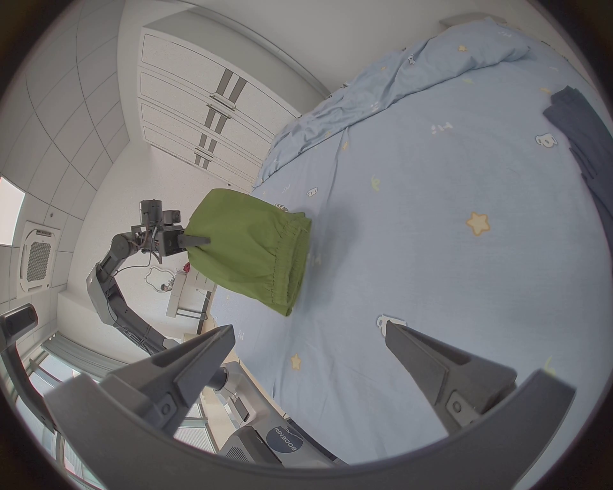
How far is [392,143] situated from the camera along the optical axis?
0.341 meters

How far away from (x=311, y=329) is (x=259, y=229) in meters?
0.232

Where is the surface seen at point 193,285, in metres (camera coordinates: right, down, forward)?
(-2.254, 0.780, 2.887)

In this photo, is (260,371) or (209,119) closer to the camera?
(260,371)

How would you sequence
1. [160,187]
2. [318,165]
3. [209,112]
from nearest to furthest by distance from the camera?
[318,165] < [209,112] < [160,187]

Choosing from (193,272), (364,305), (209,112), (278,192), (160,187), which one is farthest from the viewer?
(193,272)

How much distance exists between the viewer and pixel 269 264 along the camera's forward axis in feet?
1.011

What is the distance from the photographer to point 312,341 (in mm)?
315

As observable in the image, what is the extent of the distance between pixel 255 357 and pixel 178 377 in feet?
1.660

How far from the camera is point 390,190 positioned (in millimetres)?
307

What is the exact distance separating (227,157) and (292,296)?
1.933 m

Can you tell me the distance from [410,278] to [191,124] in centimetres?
203.7

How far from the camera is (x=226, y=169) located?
73.93 inches

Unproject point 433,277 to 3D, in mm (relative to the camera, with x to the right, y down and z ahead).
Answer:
(183, 45, 200)

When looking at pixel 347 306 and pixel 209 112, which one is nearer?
pixel 347 306

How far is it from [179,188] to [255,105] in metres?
1.987

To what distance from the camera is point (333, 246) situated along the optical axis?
37.3 centimetres

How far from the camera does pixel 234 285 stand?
0.977 ft

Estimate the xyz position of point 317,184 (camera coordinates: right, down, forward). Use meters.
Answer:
(0.039, -0.205, 0.530)

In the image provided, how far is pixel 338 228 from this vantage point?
1.253ft

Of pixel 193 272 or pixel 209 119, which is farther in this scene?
pixel 193 272

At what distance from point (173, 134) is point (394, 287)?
236.3 cm

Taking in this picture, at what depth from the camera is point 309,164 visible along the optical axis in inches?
24.93
